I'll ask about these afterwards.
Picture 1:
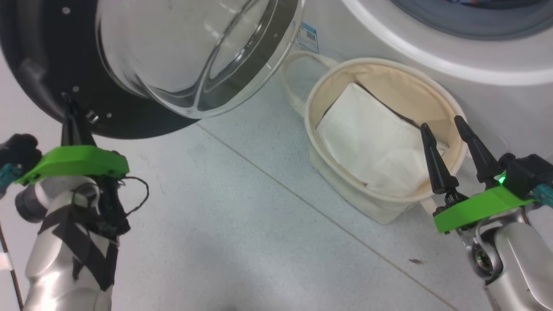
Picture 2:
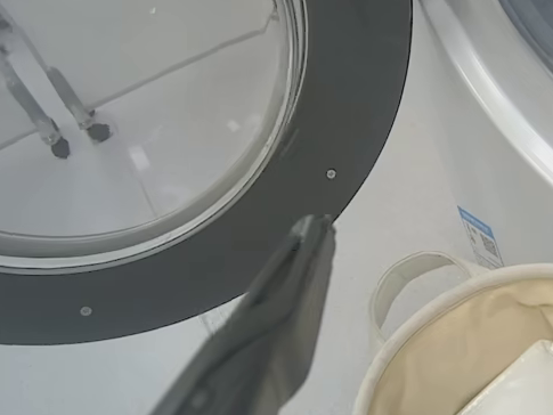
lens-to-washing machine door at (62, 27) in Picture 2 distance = 384 mm
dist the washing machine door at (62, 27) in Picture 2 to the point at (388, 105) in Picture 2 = 226 mm
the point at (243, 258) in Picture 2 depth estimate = 482 mm
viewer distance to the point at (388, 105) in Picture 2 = 445 mm
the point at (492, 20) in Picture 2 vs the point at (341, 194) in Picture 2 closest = the point at (492, 20) in Picture 2
